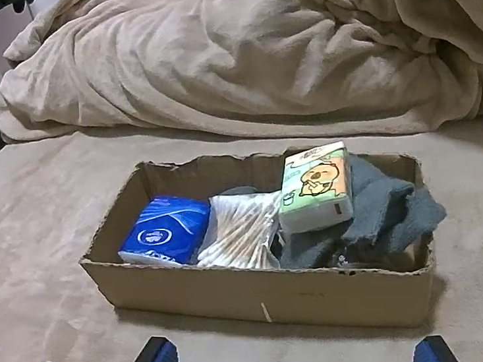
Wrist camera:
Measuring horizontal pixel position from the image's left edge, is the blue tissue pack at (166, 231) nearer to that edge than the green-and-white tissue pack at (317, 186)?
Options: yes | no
yes
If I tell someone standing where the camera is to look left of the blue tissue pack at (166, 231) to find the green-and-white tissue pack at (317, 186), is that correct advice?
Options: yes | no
no
